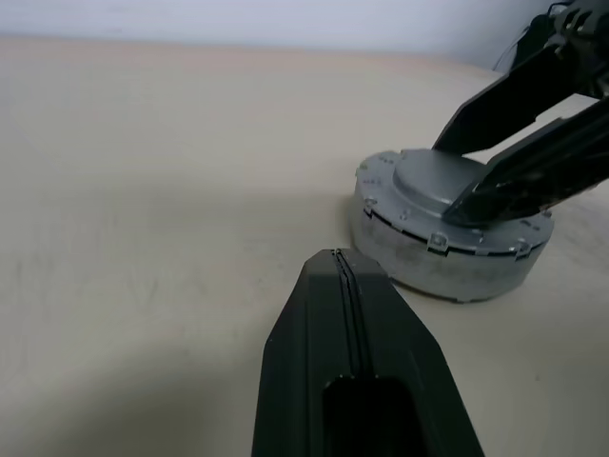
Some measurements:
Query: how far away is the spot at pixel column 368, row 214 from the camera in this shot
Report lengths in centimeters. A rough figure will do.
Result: Roughly 16 cm.
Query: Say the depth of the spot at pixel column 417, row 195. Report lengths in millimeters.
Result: The spot at pixel column 417, row 195 sits about 161 mm away.
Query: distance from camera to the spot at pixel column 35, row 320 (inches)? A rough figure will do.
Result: 5 in, roughly.
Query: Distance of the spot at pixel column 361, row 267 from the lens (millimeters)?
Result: About 81 mm.
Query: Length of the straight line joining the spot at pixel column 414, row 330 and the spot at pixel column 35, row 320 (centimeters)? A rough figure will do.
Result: About 13 cm.
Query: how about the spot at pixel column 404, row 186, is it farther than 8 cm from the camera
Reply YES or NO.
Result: YES.
